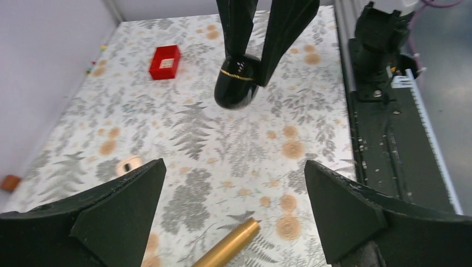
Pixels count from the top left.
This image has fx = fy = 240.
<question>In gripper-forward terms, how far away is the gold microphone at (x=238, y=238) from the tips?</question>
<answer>3.4 centimeters</answer>
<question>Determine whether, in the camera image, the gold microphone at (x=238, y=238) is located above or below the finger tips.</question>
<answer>below</answer>
